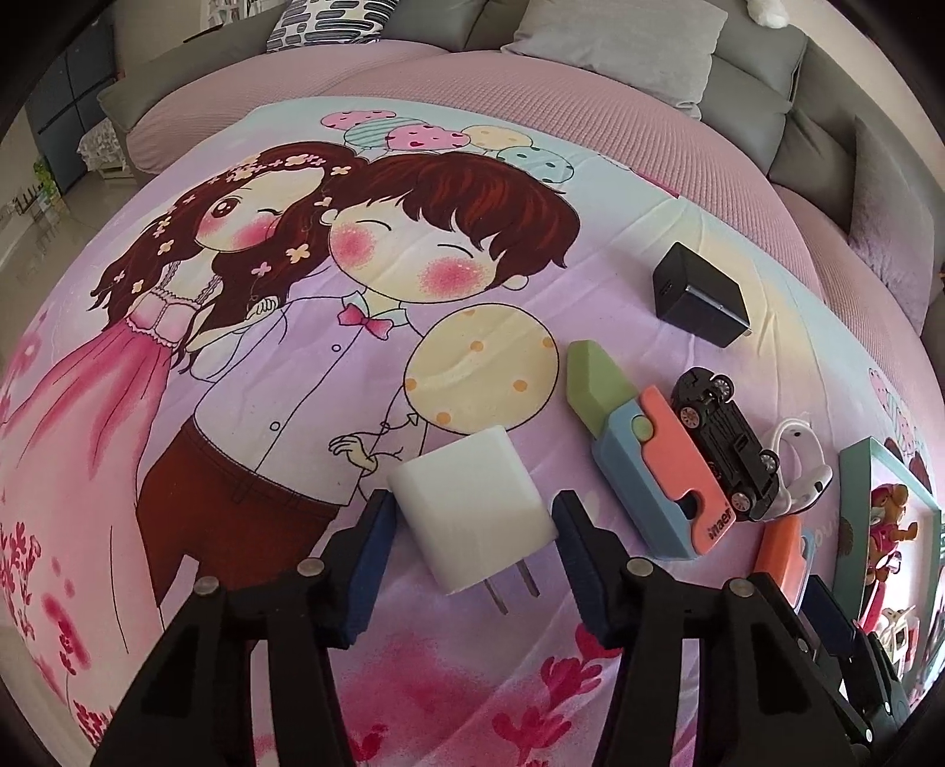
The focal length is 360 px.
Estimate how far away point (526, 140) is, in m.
0.241
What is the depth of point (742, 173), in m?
0.346
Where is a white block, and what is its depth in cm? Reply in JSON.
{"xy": [473, 510], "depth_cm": 10.7}
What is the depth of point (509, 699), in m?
0.097
